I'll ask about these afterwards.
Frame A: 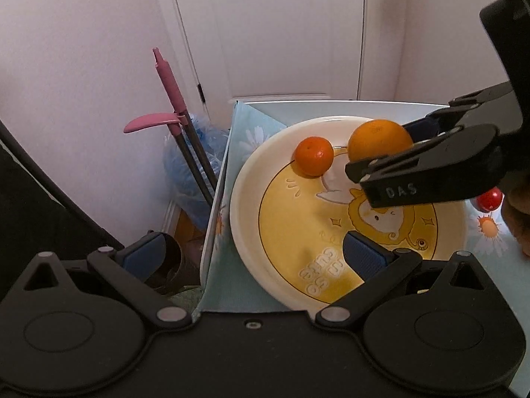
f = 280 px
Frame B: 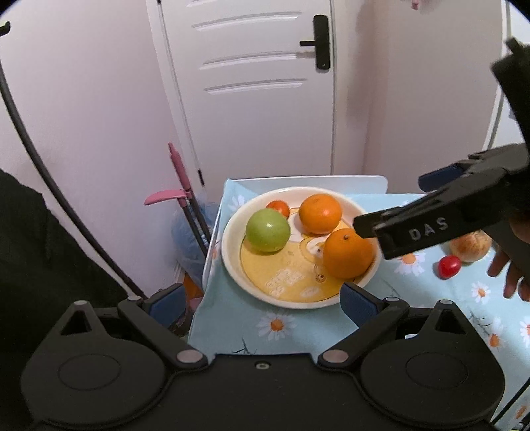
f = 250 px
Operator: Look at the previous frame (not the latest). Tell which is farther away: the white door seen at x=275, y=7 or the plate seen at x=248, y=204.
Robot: the white door
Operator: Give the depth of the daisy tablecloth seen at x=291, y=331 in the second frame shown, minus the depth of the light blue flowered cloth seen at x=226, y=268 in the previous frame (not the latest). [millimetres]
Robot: 55 millimetres
